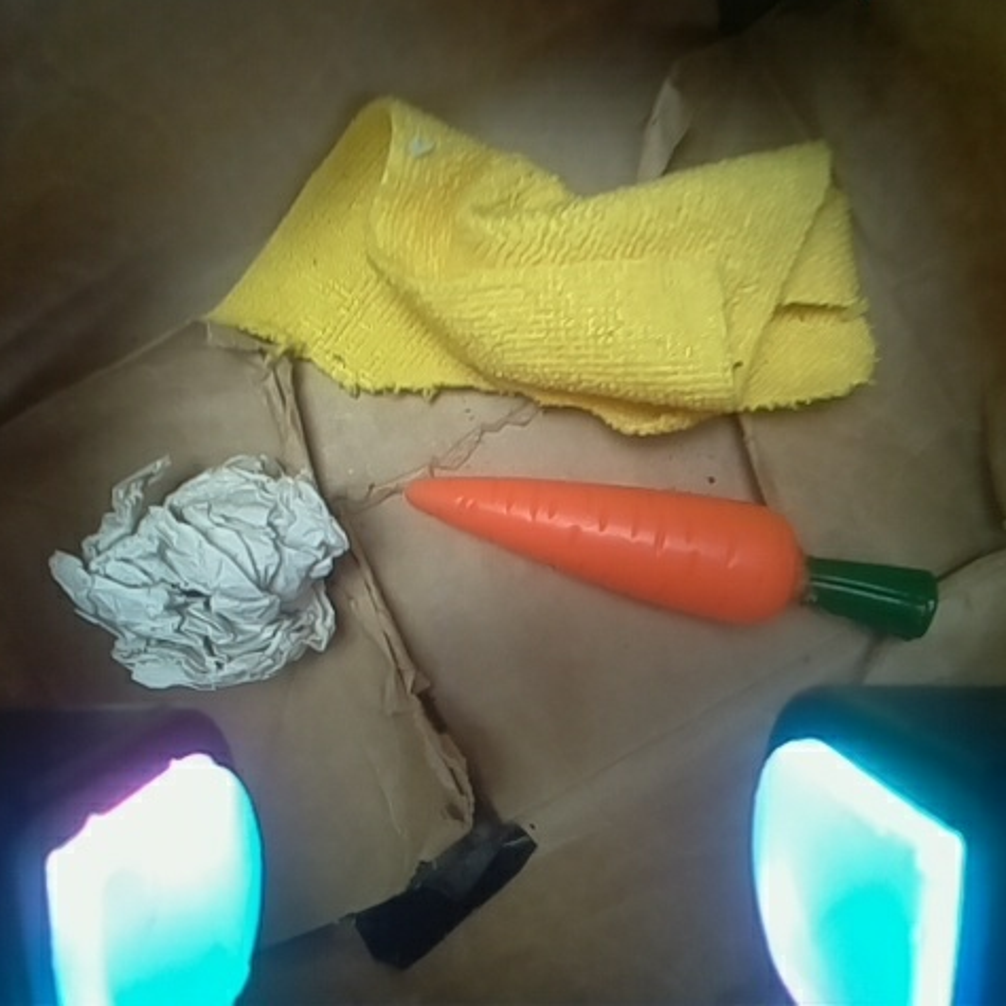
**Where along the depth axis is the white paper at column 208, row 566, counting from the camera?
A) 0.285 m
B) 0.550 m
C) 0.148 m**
C

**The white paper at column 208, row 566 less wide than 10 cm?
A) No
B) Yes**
B

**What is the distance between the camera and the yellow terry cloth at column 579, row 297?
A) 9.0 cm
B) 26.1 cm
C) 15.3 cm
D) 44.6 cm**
C

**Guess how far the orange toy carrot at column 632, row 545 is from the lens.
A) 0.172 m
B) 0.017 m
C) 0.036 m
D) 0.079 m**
A

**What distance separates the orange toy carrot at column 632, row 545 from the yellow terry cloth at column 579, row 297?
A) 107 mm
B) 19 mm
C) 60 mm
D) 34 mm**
C

